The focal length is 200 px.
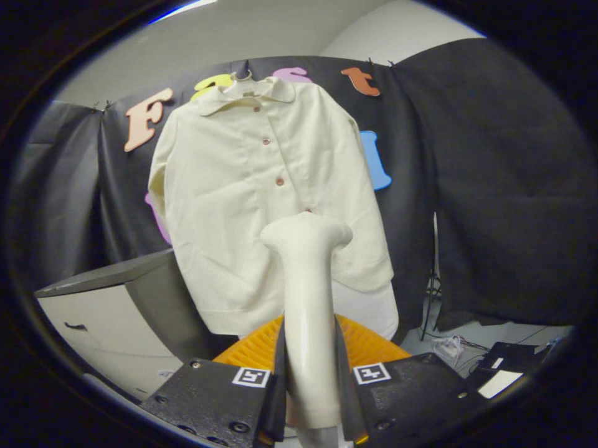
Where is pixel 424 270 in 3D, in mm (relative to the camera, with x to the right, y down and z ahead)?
(644, 274, 883)

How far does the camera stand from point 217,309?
318mm

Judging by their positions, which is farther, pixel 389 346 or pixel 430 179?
pixel 430 179

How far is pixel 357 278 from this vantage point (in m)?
0.374

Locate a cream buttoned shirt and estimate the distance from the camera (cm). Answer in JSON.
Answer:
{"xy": [258, 186], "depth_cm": 36.5}

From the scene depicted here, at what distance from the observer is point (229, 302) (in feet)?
1.054

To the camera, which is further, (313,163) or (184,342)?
(313,163)

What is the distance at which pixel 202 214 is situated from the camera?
338 millimetres

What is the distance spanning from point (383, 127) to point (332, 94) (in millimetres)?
309

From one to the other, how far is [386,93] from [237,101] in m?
0.921

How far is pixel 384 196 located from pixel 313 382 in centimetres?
86.1

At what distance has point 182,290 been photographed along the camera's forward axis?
316mm

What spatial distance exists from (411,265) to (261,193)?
2.741ft

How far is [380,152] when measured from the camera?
0.818m

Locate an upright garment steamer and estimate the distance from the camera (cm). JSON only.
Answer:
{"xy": [308, 298], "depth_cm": 12.3}

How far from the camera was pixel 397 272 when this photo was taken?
84.7cm

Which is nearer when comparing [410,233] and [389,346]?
[389,346]

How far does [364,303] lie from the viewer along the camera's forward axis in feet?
1.219

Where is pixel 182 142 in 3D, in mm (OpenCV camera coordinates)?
(-246, -196, 345)
